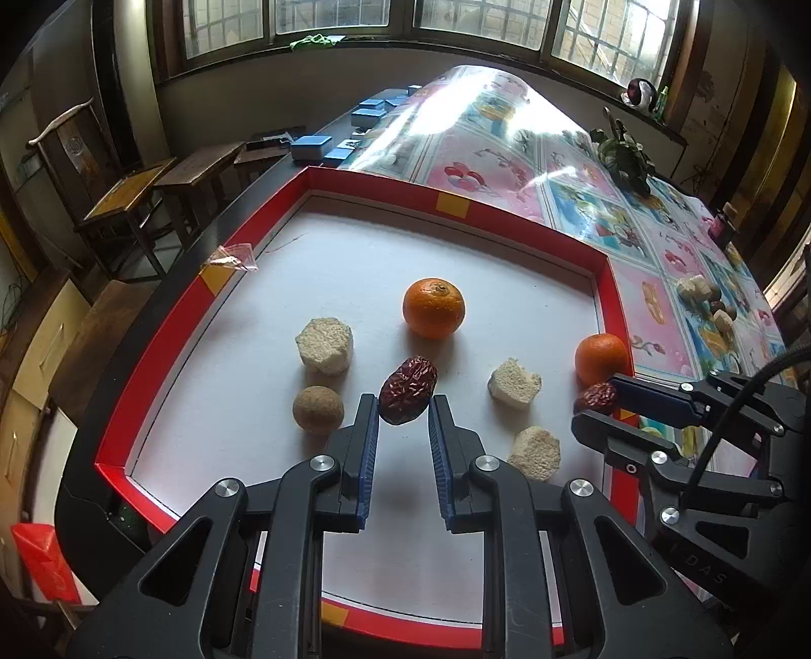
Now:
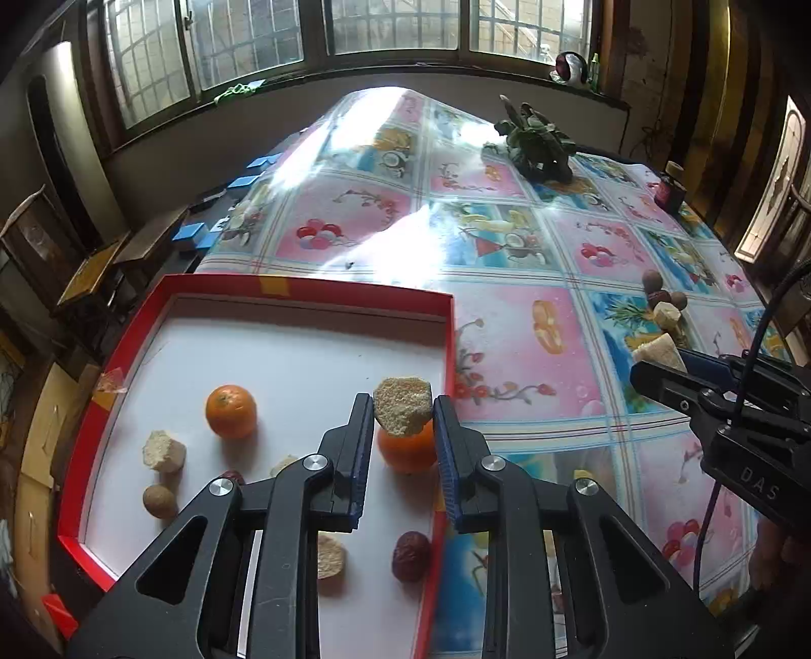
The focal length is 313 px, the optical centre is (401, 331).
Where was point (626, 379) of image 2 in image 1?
[702, 356]
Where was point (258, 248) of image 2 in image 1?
[408, 172]
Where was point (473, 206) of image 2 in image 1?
[583, 195]
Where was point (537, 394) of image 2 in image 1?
[653, 349]
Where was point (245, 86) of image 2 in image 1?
[324, 38]
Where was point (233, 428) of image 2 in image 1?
[449, 321]
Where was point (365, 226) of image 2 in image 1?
[503, 183]
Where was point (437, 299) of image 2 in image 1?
[596, 256]
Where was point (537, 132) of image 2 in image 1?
[630, 147]
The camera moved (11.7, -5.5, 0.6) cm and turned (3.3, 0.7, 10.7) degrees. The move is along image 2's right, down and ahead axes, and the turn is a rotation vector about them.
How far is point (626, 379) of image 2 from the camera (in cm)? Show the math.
In image 1: (702, 356)
Lens distortion: too large to triangulate
Depth by eye ≈ 19.5 cm
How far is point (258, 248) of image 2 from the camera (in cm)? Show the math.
In image 1: (408, 172)
Lens distortion: too large to triangulate
Depth by eye ≈ 27.8 cm
